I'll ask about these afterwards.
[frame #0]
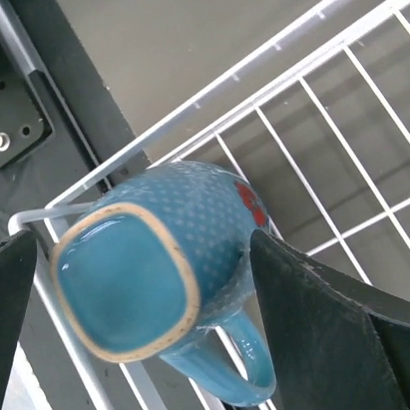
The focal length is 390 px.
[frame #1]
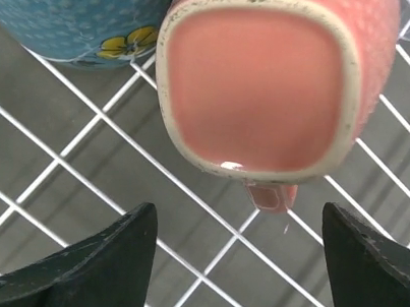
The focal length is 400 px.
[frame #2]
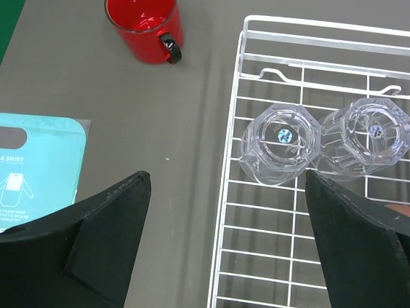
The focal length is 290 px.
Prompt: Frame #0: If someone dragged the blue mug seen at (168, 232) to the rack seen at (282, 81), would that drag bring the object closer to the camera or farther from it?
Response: farther

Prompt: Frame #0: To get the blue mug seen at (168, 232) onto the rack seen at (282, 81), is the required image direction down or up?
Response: up

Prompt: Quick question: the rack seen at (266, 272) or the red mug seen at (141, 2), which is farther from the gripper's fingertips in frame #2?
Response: red mug

